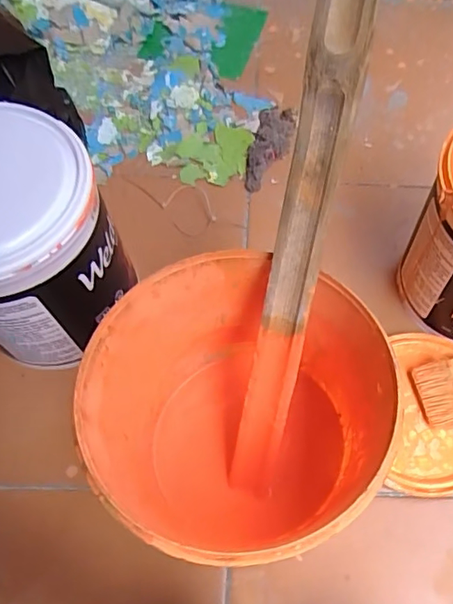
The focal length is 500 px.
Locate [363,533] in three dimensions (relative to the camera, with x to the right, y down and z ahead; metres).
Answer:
(0.133, 0.225, 0.449)

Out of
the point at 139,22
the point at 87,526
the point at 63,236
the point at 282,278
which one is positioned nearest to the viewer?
the point at 282,278

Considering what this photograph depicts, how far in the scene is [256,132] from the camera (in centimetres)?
72.3

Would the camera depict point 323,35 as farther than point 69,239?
No

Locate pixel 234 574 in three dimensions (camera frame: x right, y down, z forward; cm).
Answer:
(0.8, 25.7, 44.6)

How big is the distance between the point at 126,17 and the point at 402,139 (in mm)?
457

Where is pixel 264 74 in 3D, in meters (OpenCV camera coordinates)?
(0.062, -0.329, 0.786)

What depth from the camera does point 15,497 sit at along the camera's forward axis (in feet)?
1.678

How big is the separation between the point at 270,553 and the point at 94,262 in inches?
11.85

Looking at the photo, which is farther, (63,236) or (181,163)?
(181,163)

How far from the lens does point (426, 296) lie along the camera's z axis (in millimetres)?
519

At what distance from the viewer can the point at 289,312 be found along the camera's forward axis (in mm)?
385

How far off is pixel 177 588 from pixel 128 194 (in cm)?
47.6

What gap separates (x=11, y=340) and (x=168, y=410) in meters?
0.161

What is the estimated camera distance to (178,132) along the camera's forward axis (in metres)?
0.725

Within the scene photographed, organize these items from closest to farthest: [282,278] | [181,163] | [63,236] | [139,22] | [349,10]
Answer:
1. [349,10]
2. [282,278]
3. [63,236]
4. [181,163]
5. [139,22]

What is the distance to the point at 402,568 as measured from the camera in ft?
1.407

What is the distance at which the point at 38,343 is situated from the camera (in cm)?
51.1

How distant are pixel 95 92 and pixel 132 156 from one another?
138 mm

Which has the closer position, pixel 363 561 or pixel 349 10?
pixel 349 10

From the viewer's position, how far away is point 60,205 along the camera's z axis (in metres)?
0.437

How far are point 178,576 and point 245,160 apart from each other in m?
0.509

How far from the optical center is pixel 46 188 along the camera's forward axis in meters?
0.452
